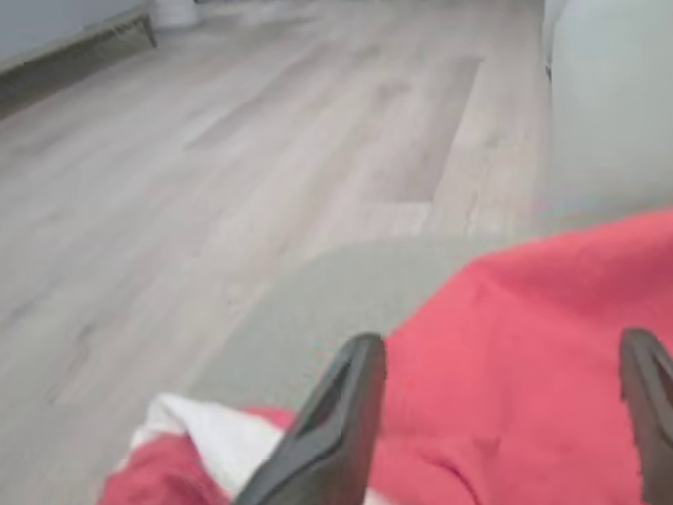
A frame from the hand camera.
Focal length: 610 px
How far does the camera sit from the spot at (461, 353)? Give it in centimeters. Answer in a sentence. Along the camera's viewing axis, the spot at (461, 353) is 24.7 centimeters out.
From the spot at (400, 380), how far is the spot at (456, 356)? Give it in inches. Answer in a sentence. Measured in 3D, the distance from the spot at (400, 380) to the spot at (456, 356) is 1.0 inches.
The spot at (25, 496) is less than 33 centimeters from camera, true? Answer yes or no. no
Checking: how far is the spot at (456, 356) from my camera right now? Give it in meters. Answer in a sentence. Along the camera's viewing axis, the spot at (456, 356) is 0.245 meters out.
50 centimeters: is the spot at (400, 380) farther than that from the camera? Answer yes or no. no
